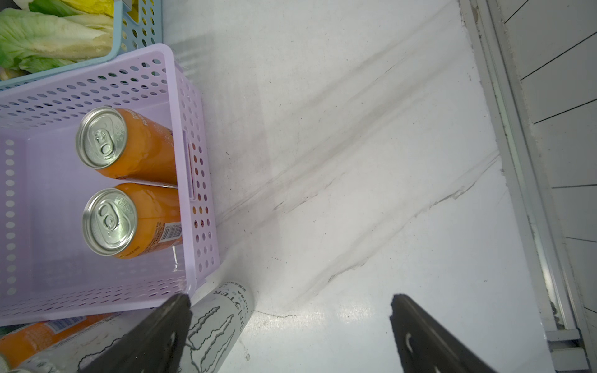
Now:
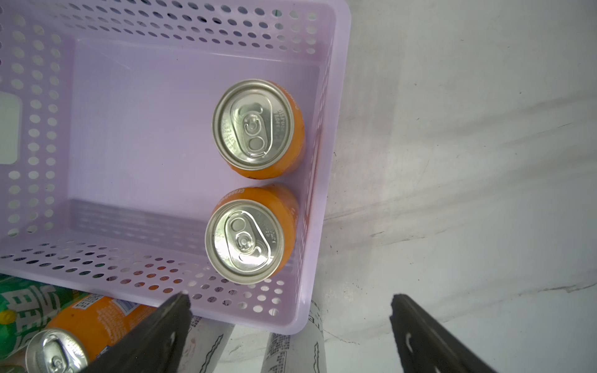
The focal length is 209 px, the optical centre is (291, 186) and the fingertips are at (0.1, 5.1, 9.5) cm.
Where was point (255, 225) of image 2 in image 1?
[114, 206]
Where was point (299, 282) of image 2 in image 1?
[183, 249]
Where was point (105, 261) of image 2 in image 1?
[60, 300]
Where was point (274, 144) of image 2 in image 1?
[118, 145]
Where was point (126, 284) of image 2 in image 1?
[71, 307]
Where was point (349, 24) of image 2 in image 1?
[171, 56]
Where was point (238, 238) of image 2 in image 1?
[105, 220]
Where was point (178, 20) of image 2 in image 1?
[82, 98]
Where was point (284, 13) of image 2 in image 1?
[139, 66]
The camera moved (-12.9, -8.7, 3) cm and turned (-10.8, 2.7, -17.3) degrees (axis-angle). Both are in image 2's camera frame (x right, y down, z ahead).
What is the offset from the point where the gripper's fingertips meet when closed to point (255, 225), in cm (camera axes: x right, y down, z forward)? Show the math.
Same point in image 1: (114, 206)
Lens distortion: small
With the camera's turn undone = (114, 206) rotated by (10.8, -2.7, 17.3) degrees = (100, 108)
Shift in x = 100 - 255 = -155 px
Pixels from centre = 100 - 291 = -191 px
Depth = (focal length * move right - pixels from centre * move ahead) / shift = (209 * (-12.9) - (-191) * 3) / (-155) = (-2696.1 - (-573)) / (-155) = -2123.1 / (-155) = 13.7 cm
Right of the camera ~ -2.3 cm
Down from the camera ~ 2.4 cm
From the fingertips = (right, down, depth) - fingertips = (-2.3, 2.4, 13.7) - (0.1, 5.1, 9.5) = (-2.4, -2.7, 4.2) cm
Would the fingertips close on that exact spot? no
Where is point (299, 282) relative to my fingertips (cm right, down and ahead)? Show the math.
Same point in image 1: (183, 249)
Lens distortion: small
With the camera's turn undone = (183, 249) rotated by (10.8, -2.7, 17.3) degrees = (165, 174)
Shift in x = 165 - 299 = -134 px
Pixels from centre = 165 - 291 = -126 px
Depth = (focal length * move right - pixels from centre * move ahead) / shift = (209 * (-12.9) - (-126) * 3) / (-134) = (-2696.1 - (-378)) / (-134) = -2318.1 / (-134) = 17.3 cm
Right of the camera ~ 0.7 cm
Down from the camera ~ 7.4 cm
From the fingertips = (right, down, depth) - fingertips = (0.7, 7.4, 17.3) - (0.1, 5.1, 9.5) = (0.6, 2.3, 7.8) cm
Would the fingertips close on that exact spot? no
